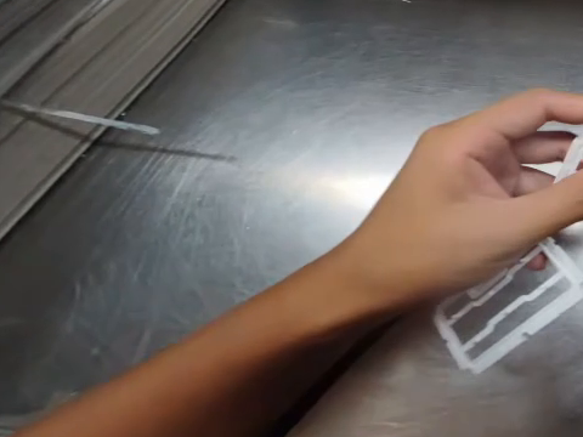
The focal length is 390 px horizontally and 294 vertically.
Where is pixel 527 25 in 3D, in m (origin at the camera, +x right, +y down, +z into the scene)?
(0.144, -0.209, 0.279)

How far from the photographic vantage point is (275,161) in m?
0.347

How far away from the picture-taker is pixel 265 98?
37.1 centimetres

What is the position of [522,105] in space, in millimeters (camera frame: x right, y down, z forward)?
(67, -53, 136)

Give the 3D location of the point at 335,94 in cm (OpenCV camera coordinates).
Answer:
(1.4, -12.1, 34.4)

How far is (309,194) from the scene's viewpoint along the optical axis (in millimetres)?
328

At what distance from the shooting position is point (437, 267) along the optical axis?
0.497 feet

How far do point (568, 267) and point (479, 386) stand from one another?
137 mm

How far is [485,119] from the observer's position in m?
0.142

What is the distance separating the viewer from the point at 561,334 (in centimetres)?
21.9

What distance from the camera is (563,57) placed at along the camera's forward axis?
0.838ft

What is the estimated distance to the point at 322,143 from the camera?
33.6 cm

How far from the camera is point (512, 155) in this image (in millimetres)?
163
